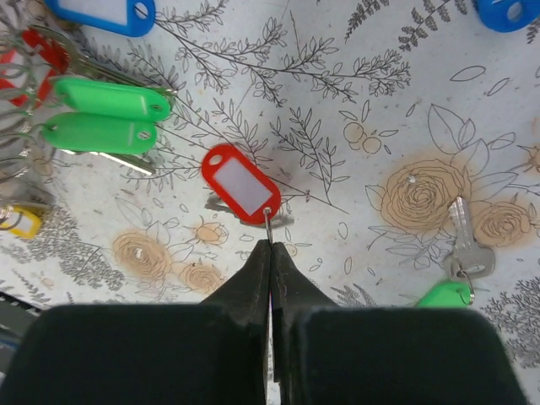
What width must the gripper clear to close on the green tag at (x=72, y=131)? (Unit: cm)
about 1.7 centimetres

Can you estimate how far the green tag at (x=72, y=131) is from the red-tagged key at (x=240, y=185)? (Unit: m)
about 0.080 metres

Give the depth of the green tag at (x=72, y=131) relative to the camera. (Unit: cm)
about 14.7 centimetres

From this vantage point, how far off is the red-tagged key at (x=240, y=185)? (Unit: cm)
about 15.4 centimetres

